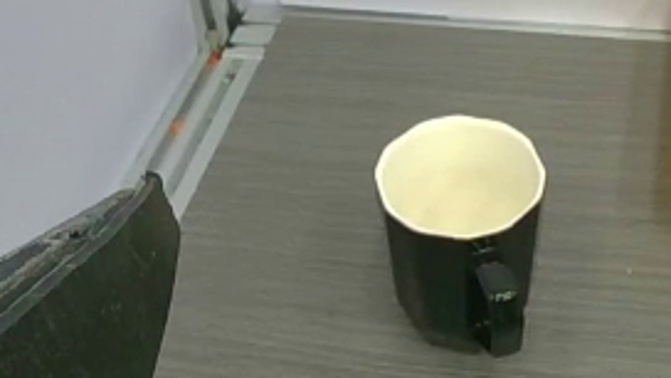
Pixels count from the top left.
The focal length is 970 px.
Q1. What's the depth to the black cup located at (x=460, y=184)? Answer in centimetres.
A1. 51.1

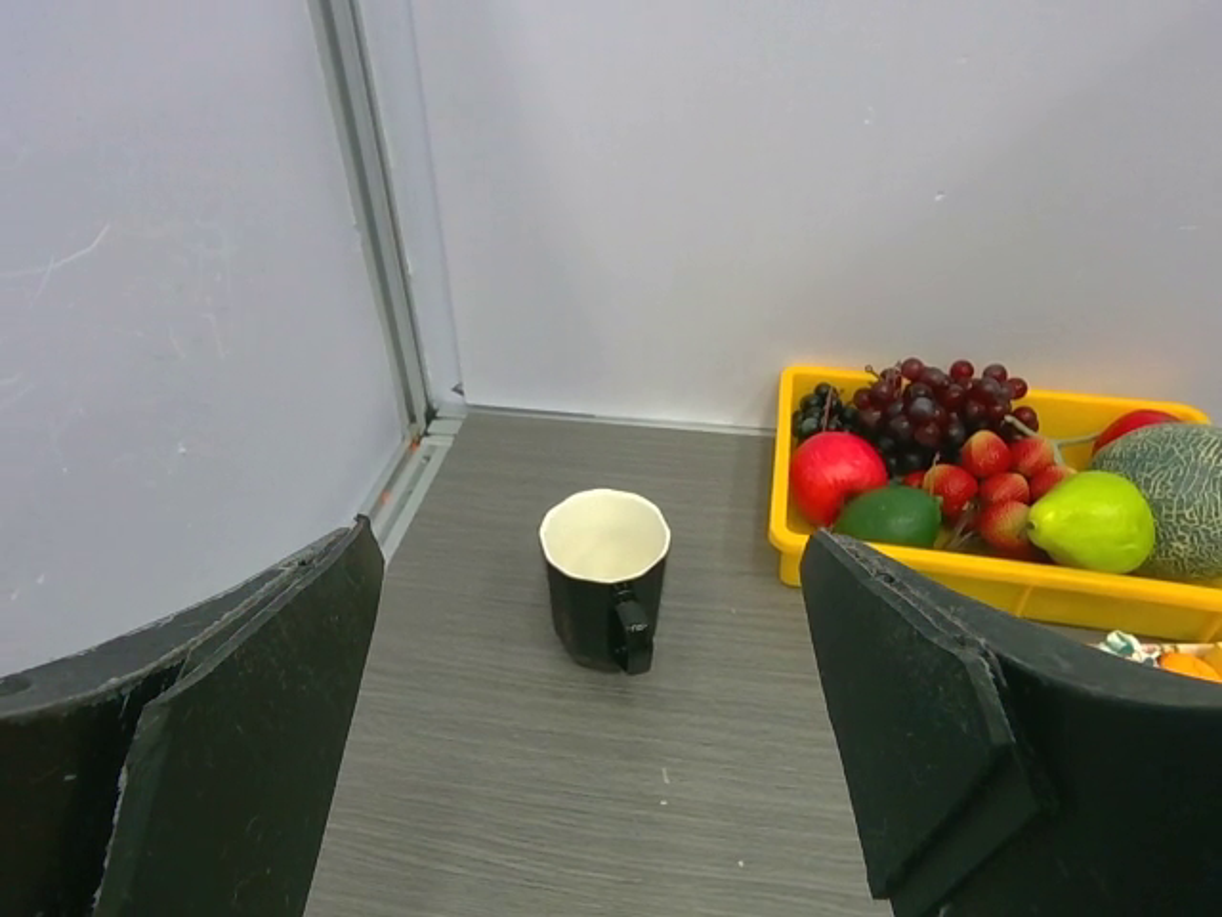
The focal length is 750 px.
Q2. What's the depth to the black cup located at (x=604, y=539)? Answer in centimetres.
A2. 51.4

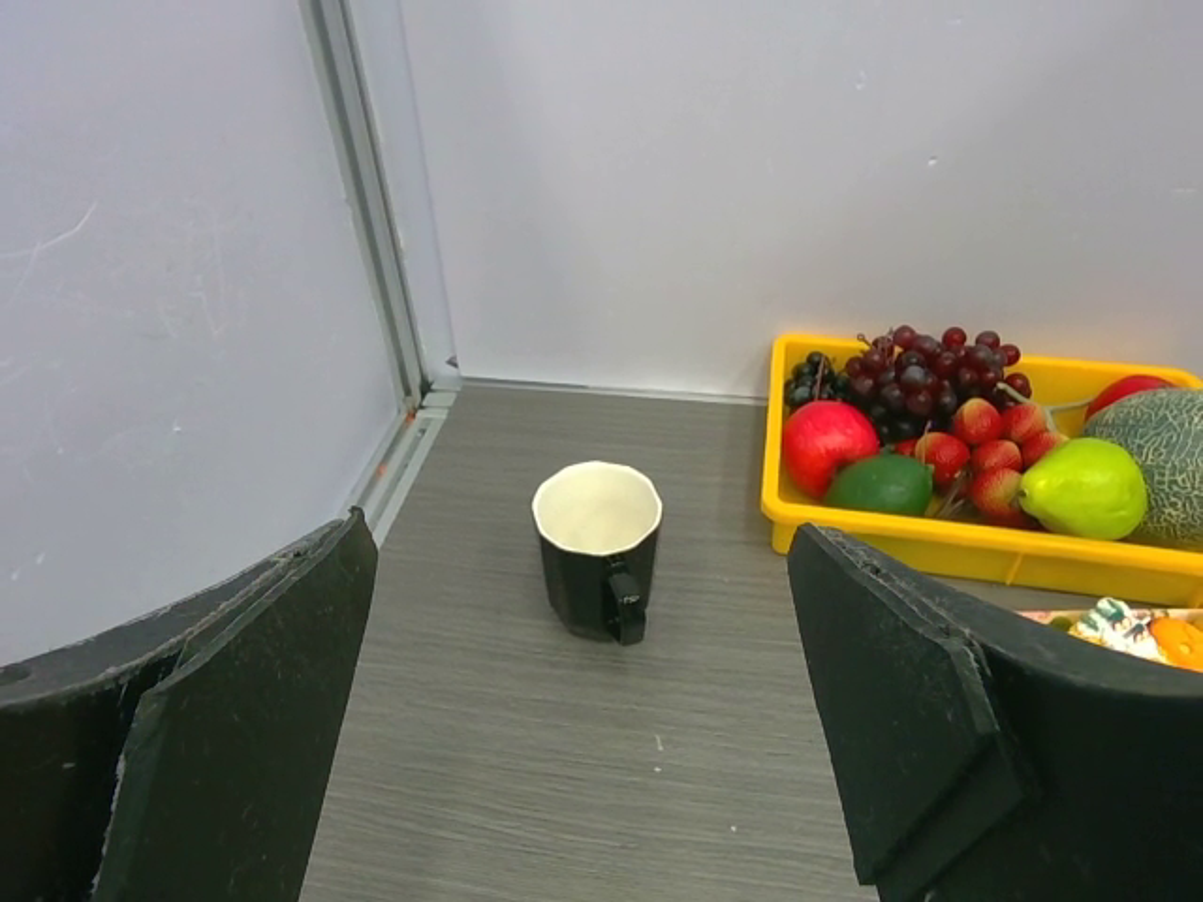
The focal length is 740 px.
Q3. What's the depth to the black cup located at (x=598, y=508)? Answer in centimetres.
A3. 51.0

